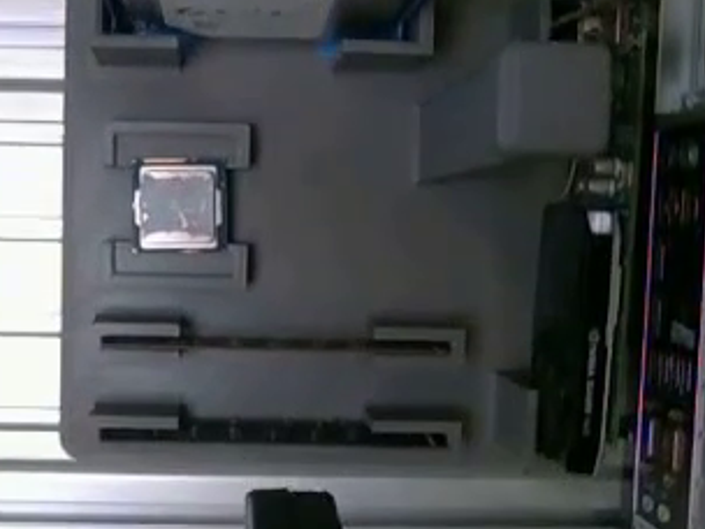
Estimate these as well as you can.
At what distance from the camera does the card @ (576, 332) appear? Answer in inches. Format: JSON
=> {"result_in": 12.7}
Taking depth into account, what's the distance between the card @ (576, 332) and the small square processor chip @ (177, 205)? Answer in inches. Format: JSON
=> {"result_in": 6.0}
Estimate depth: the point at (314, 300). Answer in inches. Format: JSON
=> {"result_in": 14.6}
